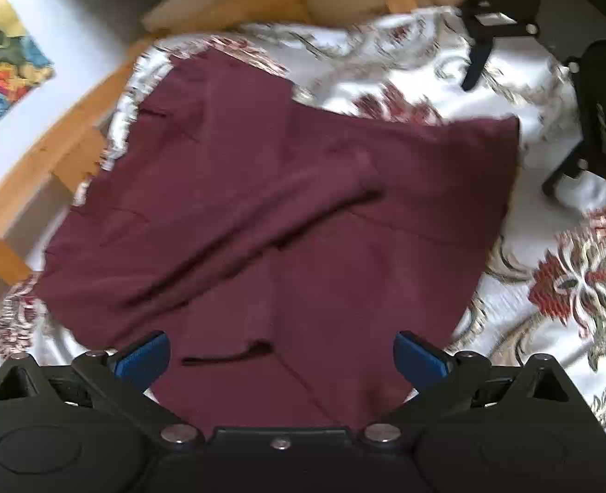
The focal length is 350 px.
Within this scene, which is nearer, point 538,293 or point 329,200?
point 538,293

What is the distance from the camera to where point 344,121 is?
0.372 meters

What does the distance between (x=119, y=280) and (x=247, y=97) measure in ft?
0.920

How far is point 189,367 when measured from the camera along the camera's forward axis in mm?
257

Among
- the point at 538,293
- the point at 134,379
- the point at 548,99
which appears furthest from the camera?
the point at 548,99

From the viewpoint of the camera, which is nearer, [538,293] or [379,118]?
[538,293]

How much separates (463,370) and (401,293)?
15.7 centimetres

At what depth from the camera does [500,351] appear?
16.5 centimetres

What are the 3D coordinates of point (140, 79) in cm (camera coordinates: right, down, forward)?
(-26.5, -28.0, 48.6)

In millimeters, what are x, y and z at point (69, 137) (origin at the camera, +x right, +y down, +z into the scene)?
(-385, -185, 465)

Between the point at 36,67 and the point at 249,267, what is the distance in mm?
582

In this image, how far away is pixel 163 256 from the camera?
328 mm

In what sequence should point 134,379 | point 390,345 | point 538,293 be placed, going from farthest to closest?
point 390,345 → point 538,293 → point 134,379

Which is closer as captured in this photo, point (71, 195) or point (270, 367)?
point (270, 367)

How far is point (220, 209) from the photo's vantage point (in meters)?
0.342

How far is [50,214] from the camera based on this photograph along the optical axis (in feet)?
1.504

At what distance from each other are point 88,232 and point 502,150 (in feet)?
1.573

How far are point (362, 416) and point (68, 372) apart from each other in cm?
17.0

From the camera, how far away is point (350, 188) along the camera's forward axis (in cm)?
31.9

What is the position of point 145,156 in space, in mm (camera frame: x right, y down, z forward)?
(-212, -124, 428)

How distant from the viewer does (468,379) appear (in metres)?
0.081

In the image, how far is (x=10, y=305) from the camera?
13.63 inches

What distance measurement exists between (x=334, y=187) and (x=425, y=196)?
0.088m
